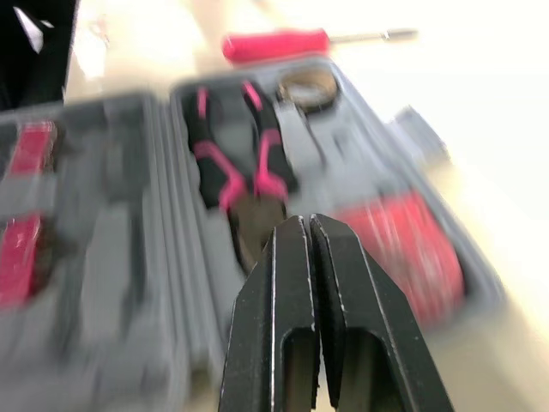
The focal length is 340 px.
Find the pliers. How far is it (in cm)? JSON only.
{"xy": [254, 212], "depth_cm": 16.2}
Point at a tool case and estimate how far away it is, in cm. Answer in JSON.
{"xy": [129, 315], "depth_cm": 13.9}
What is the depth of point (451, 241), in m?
0.152
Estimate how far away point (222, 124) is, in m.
0.212
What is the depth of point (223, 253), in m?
0.148
